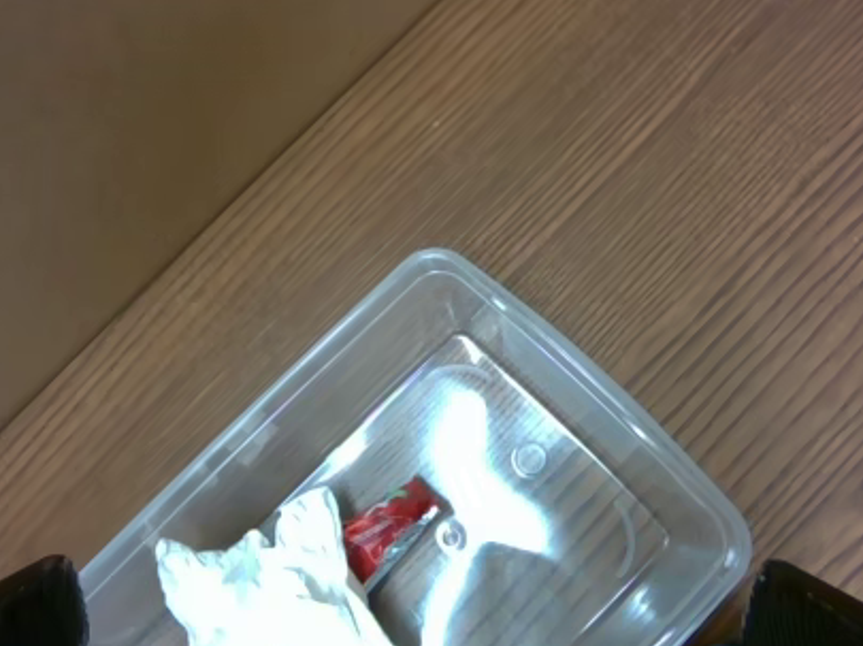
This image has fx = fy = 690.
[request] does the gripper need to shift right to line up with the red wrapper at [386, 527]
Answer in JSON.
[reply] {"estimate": false}
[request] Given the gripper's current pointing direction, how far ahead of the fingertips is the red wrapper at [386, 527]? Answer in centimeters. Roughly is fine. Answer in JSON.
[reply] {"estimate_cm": 20}
